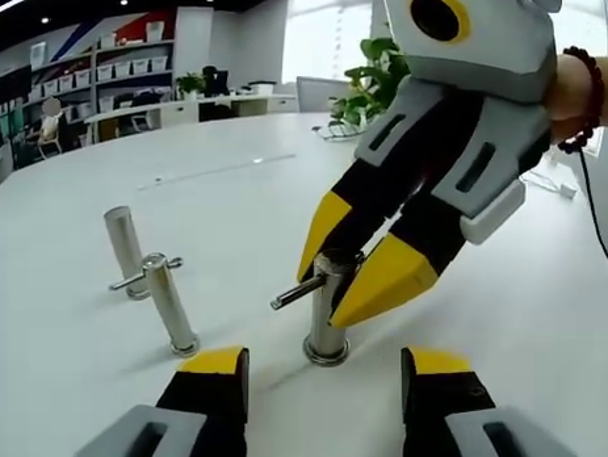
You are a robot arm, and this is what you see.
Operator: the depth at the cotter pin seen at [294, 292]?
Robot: Looks like 114 mm.
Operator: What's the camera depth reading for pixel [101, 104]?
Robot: Close to 3454 mm.
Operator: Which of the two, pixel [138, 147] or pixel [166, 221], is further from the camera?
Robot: Pixel [138, 147] is more distant.
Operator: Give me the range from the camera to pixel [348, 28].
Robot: Pixel [348, 28] sits about 2824 mm away.
